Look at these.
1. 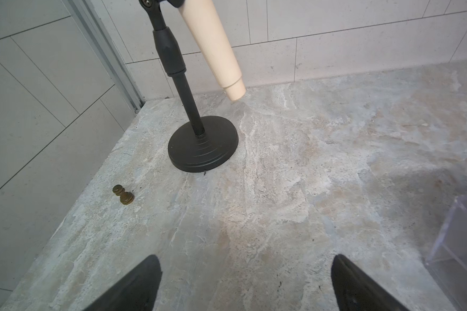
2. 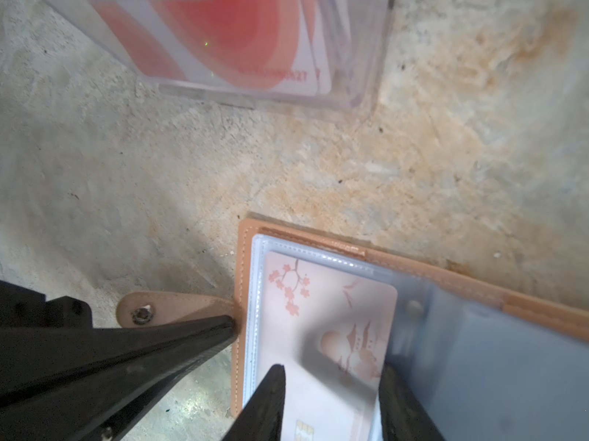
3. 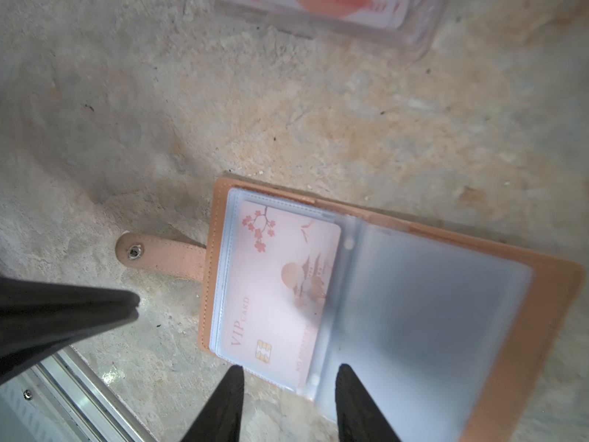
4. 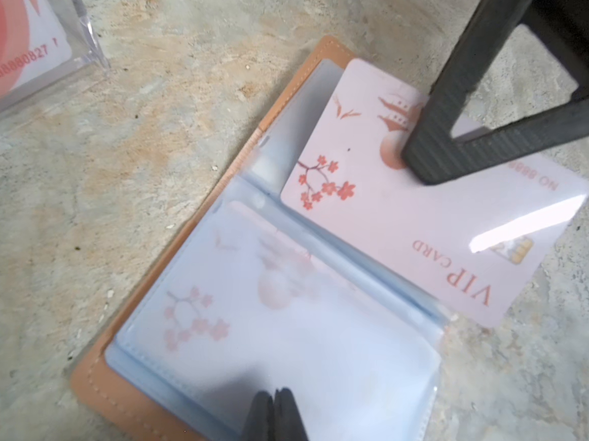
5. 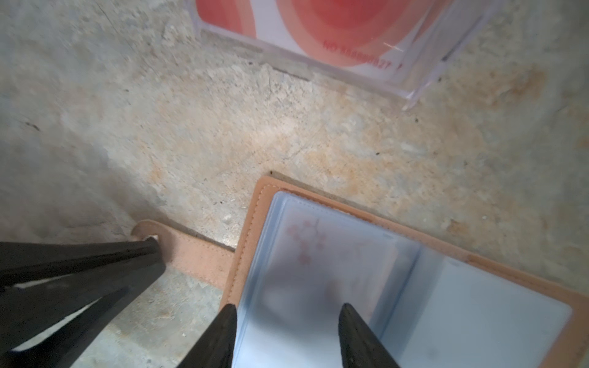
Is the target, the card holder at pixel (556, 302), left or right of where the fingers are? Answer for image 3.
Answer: It's right for the card holder at pixel (556, 302).
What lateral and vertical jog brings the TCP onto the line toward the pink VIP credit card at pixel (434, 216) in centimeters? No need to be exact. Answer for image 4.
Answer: The move is 5 cm right and 4 cm up.
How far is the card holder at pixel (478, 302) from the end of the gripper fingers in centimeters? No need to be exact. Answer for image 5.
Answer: approx 9 cm
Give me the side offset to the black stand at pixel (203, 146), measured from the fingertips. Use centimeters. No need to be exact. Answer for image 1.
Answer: Something like 6 cm left.
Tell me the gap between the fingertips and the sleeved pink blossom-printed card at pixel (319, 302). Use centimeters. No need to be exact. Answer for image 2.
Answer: Distance is 3 cm.
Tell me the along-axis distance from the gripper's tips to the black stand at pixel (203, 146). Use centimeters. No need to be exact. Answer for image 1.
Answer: Looks like 19 cm.
